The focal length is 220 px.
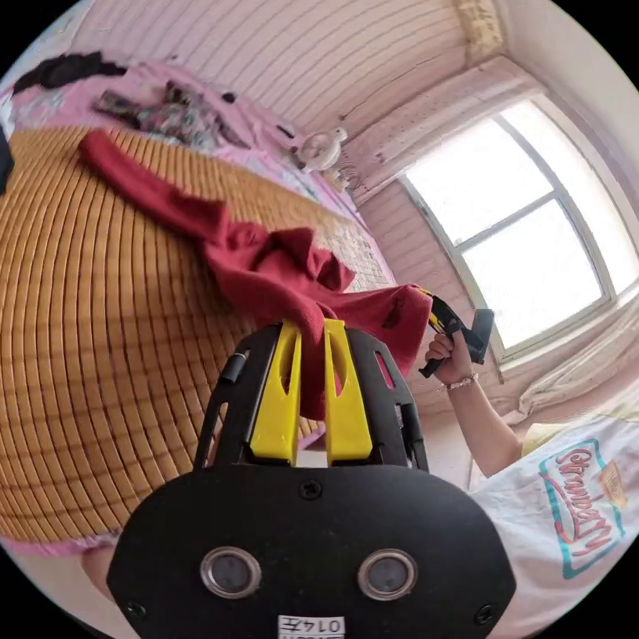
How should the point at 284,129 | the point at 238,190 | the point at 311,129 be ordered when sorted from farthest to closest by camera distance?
the point at 311,129 → the point at 284,129 → the point at 238,190

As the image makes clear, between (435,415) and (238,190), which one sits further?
(435,415)

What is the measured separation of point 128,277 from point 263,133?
4.088ft

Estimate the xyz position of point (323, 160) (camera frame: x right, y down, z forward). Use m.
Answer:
(0.024, -0.947, 1.121)

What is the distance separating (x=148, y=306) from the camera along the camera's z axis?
0.316 m

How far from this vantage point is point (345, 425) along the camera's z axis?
2.77 inches

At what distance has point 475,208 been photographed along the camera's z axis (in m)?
1.705

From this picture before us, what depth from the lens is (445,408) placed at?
1727mm

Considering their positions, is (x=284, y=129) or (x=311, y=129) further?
(x=311, y=129)

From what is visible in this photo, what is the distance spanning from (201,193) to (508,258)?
241.5cm

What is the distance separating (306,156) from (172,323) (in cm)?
129.7

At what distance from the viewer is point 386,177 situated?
1.872 metres

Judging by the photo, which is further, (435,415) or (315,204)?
(435,415)

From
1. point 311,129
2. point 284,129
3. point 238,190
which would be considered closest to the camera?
point 238,190

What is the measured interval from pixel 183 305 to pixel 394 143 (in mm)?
2493

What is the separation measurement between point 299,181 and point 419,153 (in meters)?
1.508

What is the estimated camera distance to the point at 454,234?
184.8cm

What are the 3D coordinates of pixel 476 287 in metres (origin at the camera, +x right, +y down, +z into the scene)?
(1.478, -0.299, 1.770)

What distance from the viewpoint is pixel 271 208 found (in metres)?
0.734

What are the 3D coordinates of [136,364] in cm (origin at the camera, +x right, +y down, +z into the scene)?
(-28.7, 7.2, 27.1)

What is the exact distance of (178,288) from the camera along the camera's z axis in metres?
0.369

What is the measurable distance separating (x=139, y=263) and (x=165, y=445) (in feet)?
1.055

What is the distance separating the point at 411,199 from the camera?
1896mm
